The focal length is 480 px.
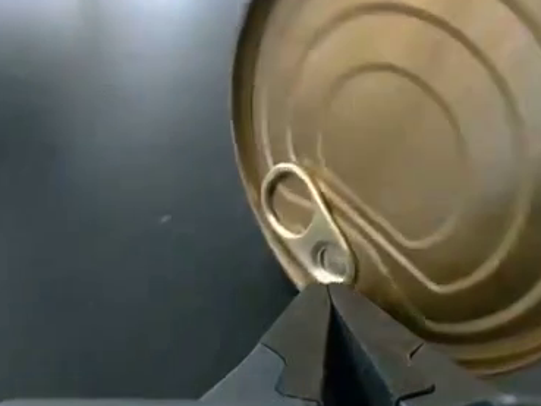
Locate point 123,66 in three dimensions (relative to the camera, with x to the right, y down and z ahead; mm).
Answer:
(-57, -52, 188)

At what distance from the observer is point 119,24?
0.676 feet

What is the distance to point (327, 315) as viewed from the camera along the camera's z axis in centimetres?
8.5

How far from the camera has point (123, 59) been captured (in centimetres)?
19.1

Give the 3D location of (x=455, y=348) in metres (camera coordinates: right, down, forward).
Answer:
(0.039, 0.030, 0.096)

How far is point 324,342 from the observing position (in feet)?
0.244

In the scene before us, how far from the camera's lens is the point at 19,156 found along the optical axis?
158mm

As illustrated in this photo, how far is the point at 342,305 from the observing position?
0.294 ft

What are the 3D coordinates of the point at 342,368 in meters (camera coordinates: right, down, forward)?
(0.013, 0.029, 0.083)

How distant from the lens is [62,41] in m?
0.197

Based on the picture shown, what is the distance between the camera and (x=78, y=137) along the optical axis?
16.4 centimetres

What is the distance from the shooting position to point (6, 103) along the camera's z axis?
17.4 centimetres
